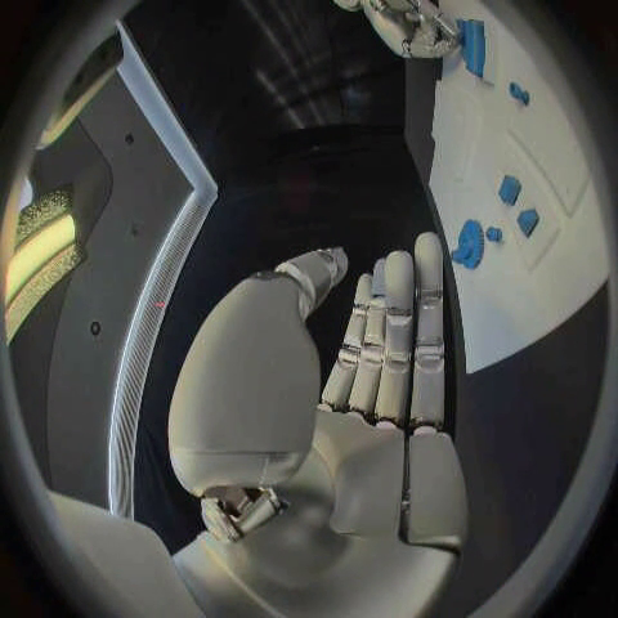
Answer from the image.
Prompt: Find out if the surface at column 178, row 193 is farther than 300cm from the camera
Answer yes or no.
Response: no

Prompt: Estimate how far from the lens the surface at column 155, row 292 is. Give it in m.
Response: 1.091m

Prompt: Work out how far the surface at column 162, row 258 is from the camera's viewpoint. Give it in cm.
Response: 115.6cm

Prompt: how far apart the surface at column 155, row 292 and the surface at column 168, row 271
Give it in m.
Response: 0.198m

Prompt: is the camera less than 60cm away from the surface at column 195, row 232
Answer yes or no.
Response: no

